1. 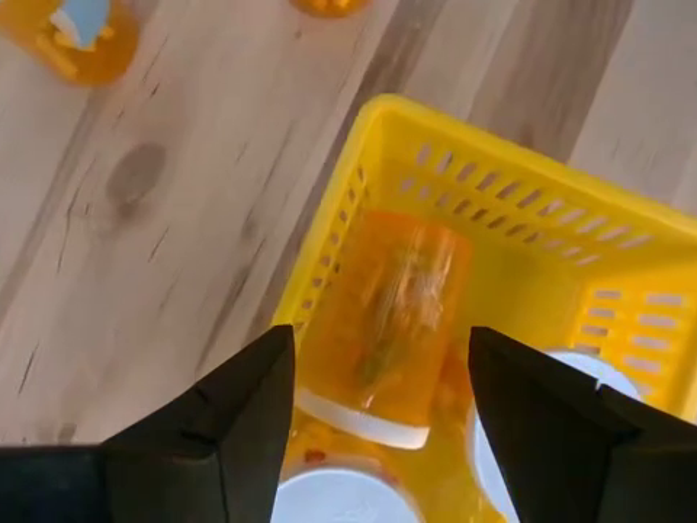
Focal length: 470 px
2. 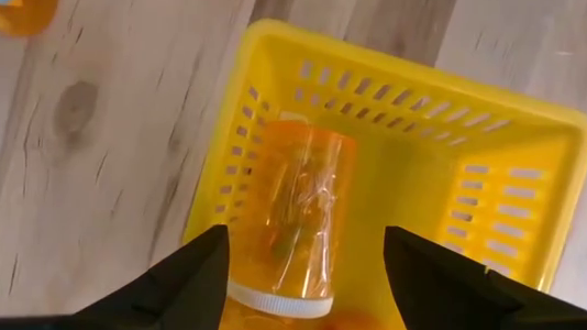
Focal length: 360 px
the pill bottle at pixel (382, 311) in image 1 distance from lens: 14.8 cm
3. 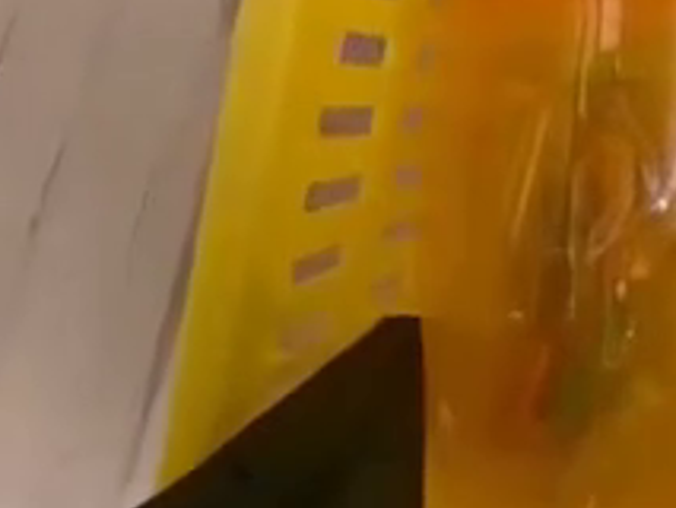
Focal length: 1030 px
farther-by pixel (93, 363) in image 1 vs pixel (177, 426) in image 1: 11.7 cm
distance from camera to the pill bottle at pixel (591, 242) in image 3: 9.0 cm
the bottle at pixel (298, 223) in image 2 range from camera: 13.0 cm
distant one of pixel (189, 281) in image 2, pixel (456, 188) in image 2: pixel (456, 188) in image 2
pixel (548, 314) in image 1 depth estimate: 18.1 cm
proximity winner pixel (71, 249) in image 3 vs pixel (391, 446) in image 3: pixel (391, 446) in image 3
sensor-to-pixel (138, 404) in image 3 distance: 15.6 cm
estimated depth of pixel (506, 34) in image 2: 17.0 cm
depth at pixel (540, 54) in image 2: 17.1 cm
